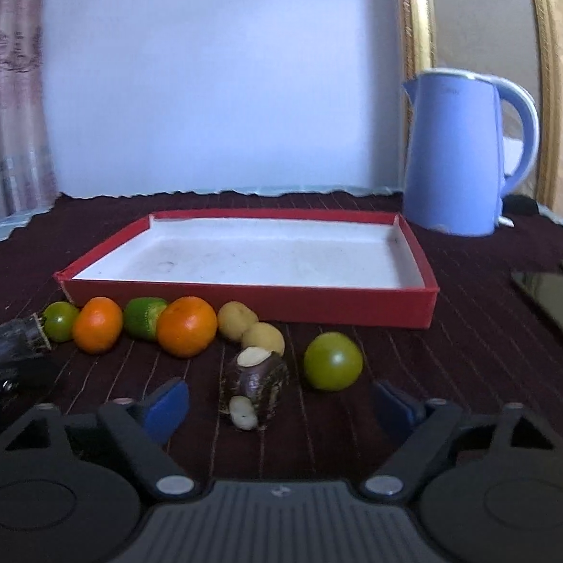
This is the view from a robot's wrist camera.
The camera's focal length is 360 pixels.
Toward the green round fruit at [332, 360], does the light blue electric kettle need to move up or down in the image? Down
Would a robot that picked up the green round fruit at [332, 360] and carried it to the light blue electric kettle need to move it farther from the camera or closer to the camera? Farther
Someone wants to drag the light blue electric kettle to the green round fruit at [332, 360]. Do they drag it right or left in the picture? Left
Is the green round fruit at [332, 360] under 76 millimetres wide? Yes
